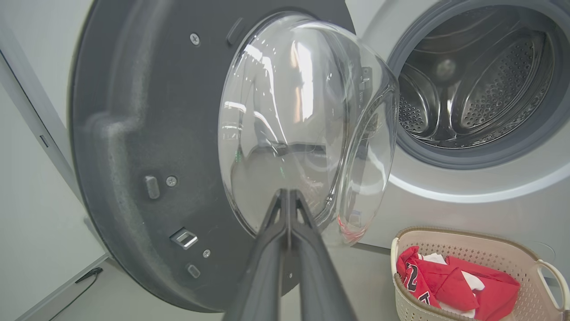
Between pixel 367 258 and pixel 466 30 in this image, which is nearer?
pixel 466 30

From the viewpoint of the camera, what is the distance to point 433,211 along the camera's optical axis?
0.467m

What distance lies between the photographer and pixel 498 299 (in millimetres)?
377

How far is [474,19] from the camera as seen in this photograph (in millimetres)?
327

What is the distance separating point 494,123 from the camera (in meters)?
0.388

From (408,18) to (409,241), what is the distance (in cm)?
46.4

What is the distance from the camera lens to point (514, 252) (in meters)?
0.414

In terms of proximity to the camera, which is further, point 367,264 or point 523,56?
point 367,264

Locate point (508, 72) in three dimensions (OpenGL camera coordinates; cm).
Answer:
(36.8, 13.4, -33.9)

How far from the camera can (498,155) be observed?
0.388m

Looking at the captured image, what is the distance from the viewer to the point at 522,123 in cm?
35.1

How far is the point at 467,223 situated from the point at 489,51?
33.2cm

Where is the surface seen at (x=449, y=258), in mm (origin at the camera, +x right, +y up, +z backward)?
(361, -230, -462)

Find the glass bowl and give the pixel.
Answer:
(307,129)

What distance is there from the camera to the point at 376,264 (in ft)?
1.771

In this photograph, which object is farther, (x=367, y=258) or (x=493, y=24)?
(x=367, y=258)

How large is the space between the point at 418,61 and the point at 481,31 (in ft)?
0.317

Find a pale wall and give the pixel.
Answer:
(26, 187)

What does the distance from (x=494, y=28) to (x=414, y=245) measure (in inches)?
17.56
